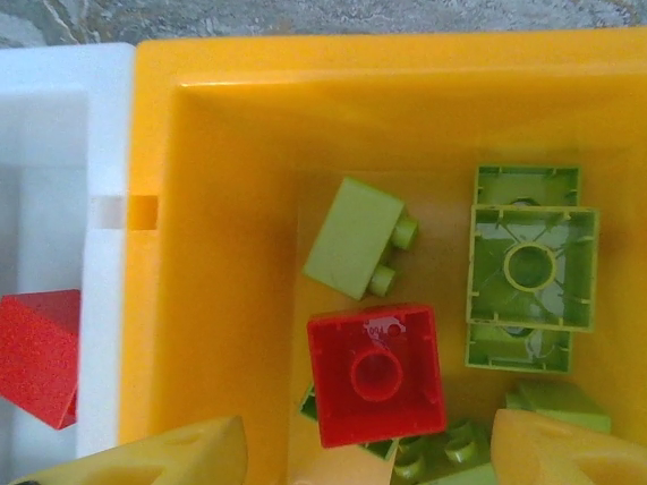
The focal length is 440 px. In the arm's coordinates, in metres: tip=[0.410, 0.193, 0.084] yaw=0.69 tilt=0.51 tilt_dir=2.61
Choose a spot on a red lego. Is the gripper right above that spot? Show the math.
Red lego: pixel (376, 375)
Going straight down, the gripper lands at: (383, 405)
Gap right in the image ≈ -0.002 m
Gap up in the image ≈ 0.007 m
Image right, in the arm's axes = (cos(yaw), sin(yaw)) = (cos(0.69), sin(0.69)) = (0.771, 0.637)
Image up, in the arm's axes = (-sin(yaw), cos(yaw)) = (-0.637, 0.771)
Move = gap right × image right + gap up × image up = -0.002 × (0.771, 0.637) + 0.007 × (-0.637, 0.771) = (-0.006, 0.004) m
New position = tip + move = (0.410, 0.193) + (-0.006, 0.004) = (0.404, 0.197) m
Distance to move = √((-0.006)² + 0.004²) = 0.007 m
Lined up (within 0.02 m)? 0.007 < 0.02, so yes
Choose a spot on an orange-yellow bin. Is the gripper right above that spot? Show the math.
Orange-yellow bin: pixel (216, 220)
Going straight down, the gripper lands at: (383, 405)
Gap right in the image ≈ -0.036 m
Gap up in the image ≈ 0.047 m
Image right, in the arm's axes = (cos(yaw), sin(yaw)) = (cos(0.69), sin(0.69)) = (0.771, 0.637)
Image up, in the arm's axes = (-sin(yaw), cos(yaw)) = (-0.637, 0.771)
Move = gap right × image right + gap up × image up = -0.036 × (0.771, 0.637) + 0.047 × (-0.637, 0.771) = (-0.058, 0.013) m
New position = tip + move = (0.410, 0.193) + (-0.058, 0.013) = (0.352, 0.206) m
Distance to move = √((-0.058)² + 0.013²) = 0.059 m
Lined up (within 0.02 m)? 0.059 ≥ 0.02, so no
